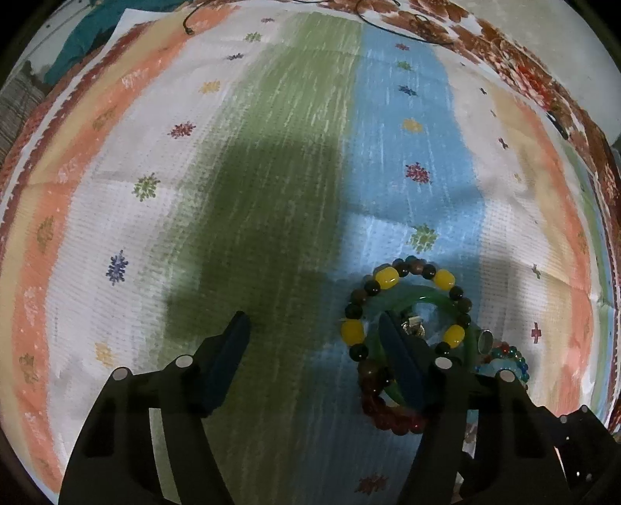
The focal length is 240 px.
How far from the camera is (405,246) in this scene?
5.63 inches

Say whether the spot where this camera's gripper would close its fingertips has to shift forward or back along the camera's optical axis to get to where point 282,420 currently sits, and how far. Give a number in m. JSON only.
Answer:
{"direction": "back", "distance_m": 0.024}

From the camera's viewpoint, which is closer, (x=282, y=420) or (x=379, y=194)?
(x=282, y=420)

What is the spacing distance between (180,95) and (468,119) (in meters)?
0.302

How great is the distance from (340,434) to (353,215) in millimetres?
133

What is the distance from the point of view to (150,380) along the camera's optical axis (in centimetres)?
6.4

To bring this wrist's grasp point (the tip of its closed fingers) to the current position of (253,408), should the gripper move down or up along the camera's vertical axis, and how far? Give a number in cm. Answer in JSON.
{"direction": "down", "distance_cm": 4.7}

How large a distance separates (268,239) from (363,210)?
0.062m

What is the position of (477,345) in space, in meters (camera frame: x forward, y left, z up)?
(0.129, -0.113, -0.062)

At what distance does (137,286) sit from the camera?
4.42 inches

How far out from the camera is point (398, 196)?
0.153 m

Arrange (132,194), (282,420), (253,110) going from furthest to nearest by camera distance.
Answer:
(253,110) > (132,194) > (282,420)

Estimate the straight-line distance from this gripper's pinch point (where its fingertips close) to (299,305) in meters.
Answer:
0.013

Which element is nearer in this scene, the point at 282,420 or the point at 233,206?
the point at 282,420

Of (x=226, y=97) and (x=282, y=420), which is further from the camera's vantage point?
(x=226, y=97)

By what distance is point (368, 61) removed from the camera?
7.87 inches

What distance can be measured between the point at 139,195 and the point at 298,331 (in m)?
0.138

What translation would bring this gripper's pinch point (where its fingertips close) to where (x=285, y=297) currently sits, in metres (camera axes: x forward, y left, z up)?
(-0.005, 0.015, 0.013)

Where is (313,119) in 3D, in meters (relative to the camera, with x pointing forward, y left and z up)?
(0.164, 0.001, 0.106)

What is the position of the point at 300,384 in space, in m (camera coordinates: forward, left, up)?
(0.115, 0.008, -0.069)

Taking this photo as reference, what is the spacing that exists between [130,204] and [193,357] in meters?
0.121

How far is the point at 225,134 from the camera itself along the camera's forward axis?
15.0cm

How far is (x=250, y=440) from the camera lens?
0.099 meters

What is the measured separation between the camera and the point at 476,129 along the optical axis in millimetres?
194

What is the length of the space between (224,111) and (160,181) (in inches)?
3.03

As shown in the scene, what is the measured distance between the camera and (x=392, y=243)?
0.143m

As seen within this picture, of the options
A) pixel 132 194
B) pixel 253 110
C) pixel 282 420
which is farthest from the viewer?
pixel 253 110
